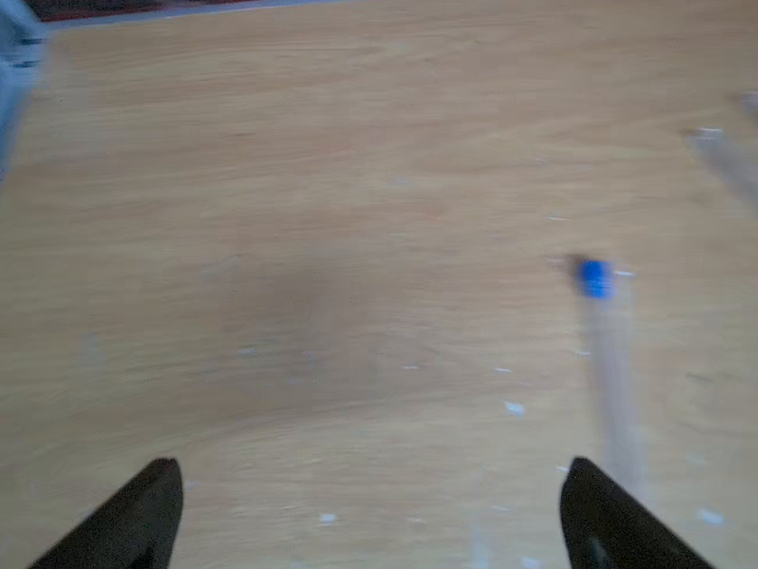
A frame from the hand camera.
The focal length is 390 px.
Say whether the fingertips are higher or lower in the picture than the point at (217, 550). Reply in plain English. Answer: In the picture, the fingertips appear higher than the point at (217, 550).
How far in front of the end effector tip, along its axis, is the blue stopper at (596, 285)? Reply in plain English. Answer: The along-axis distance from the fingertips to the blue stopper at (596, 285) works out to 6.0 in.
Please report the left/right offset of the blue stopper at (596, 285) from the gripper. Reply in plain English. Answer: The left/right gap between the gripper fingers and the blue stopper at (596, 285) measures 5.8 in to the right.
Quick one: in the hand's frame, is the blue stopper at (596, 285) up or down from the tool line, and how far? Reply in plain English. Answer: The gripper's vertical error to the blue stopper at (596, 285), expressed in its own frame, is 1.6 in down.
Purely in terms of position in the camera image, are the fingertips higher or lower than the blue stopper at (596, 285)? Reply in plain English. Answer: The fingertips are lower in the camera image.
